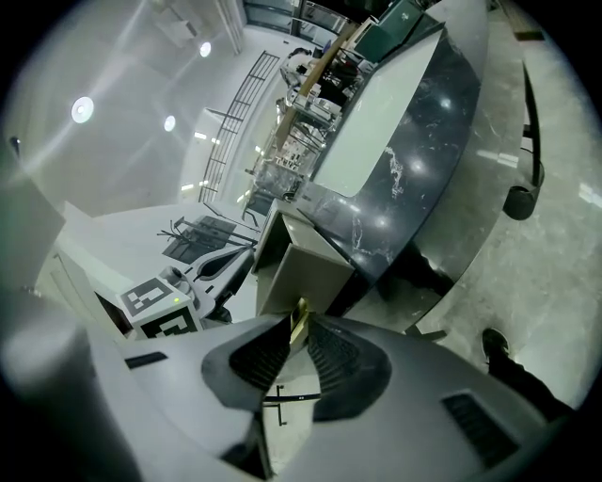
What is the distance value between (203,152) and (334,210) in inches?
281.48

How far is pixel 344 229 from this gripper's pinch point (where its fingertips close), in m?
0.095

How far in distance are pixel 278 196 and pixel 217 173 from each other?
4.311m

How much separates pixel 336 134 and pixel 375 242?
409mm

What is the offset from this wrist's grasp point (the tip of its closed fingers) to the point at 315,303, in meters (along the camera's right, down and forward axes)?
(0.018, 0.001, 0.006)

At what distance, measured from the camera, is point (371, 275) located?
0.321 ft

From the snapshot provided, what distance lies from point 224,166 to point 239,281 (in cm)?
640.1

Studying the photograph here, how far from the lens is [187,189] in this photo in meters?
4.912

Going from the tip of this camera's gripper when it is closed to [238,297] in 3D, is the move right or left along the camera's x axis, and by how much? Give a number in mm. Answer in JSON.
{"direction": "left", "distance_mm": 322}

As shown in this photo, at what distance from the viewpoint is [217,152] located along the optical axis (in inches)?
184.48

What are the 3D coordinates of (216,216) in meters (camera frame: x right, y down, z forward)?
(-1.620, -0.460, 2.406)

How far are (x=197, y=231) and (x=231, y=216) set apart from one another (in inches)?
46.18

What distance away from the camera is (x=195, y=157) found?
4.561 m

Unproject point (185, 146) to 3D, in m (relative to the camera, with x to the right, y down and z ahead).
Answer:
(-4.683, -3.777, 4.045)

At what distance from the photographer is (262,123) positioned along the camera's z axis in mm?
4566

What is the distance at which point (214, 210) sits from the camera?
2.509 metres

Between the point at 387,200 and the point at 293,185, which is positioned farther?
the point at 293,185

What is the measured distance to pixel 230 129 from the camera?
14.257ft

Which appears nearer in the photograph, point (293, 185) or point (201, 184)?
point (293, 185)

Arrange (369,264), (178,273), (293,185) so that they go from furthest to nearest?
(293,185), (178,273), (369,264)

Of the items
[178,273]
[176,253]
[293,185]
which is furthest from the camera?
[293,185]

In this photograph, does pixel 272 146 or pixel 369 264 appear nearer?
pixel 369 264

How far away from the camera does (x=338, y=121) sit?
1.172 ft

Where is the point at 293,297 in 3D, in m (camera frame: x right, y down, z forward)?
(-0.007, 0.046, 0.108)

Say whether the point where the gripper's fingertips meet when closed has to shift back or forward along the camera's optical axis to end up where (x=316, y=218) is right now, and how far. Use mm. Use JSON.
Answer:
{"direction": "forward", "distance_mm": 132}

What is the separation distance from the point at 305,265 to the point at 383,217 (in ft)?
0.244

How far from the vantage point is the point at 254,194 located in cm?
284.7
